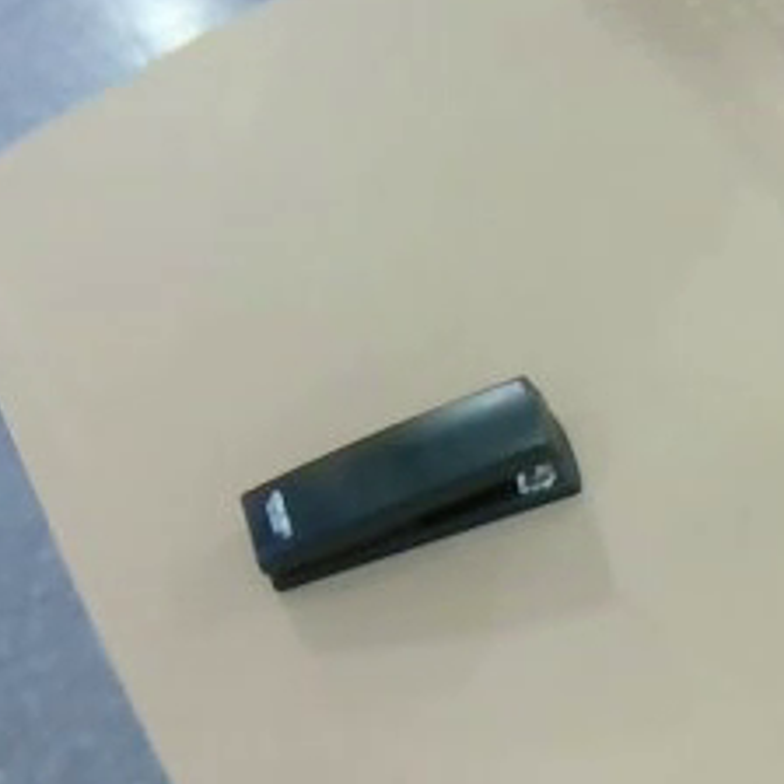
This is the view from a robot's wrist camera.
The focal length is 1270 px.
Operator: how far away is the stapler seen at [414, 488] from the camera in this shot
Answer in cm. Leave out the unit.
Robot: 43.0
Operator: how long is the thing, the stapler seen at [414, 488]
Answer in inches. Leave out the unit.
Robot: 4.5
